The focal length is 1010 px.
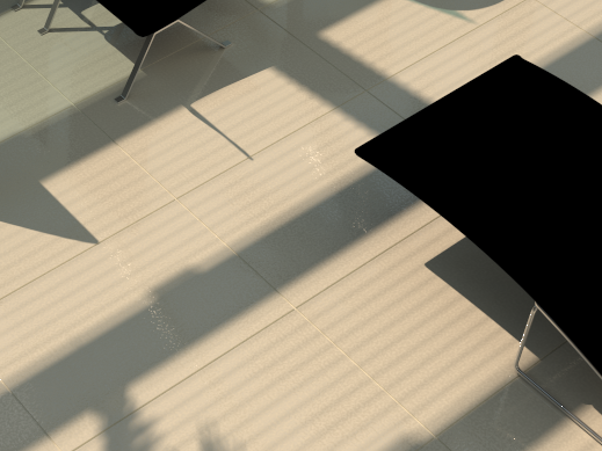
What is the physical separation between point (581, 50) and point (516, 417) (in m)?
2.26

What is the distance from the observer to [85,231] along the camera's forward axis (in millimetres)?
4497

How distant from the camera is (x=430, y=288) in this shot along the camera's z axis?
4.30 meters

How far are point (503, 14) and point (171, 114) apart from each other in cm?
181

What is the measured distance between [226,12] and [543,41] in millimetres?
1594

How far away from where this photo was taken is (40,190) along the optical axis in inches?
184

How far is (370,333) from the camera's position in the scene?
4.12 metres

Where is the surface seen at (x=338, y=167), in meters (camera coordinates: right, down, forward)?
(0.17, -0.25, 4.80)

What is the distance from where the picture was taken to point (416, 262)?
4.40 meters

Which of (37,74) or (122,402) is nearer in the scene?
(122,402)

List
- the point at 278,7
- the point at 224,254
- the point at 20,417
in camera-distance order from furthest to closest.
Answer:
the point at 278,7 → the point at 224,254 → the point at 20,417

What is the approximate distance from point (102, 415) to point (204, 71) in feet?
6.78

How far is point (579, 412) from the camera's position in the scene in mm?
3873

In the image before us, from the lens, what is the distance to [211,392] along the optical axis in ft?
12.8

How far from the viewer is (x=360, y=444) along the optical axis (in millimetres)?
3742

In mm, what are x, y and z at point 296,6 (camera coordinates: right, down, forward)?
(-32, -1082, 5643)

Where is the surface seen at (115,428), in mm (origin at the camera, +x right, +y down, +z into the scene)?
(-704, 751, 3766)

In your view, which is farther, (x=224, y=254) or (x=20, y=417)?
(x=224, y=254)

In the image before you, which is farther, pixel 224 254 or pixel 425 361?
pixel 224 254

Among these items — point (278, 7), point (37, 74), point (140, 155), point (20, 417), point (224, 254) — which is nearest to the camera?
point (20, 417)

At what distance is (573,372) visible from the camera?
4.00m

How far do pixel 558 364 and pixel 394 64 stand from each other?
1.91 meters

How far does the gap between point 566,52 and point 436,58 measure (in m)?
0.64
